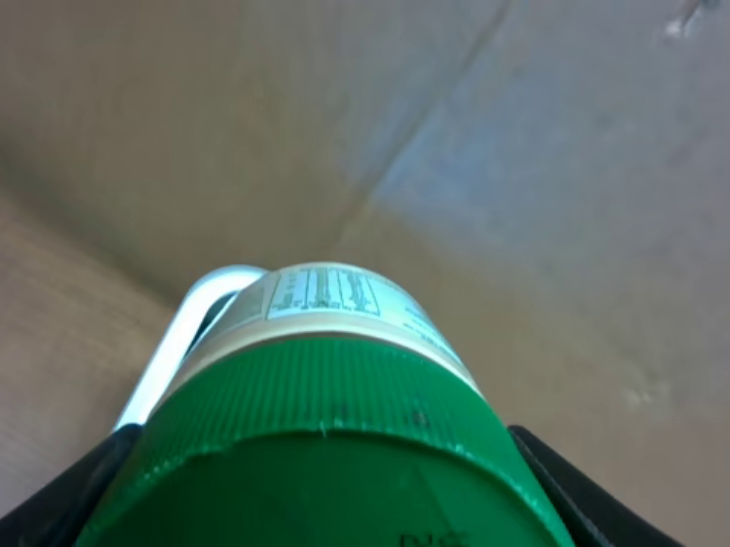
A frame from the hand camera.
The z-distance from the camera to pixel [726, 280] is 182 mm.
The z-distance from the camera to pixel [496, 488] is 63 mm.
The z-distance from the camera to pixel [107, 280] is 237 mm.
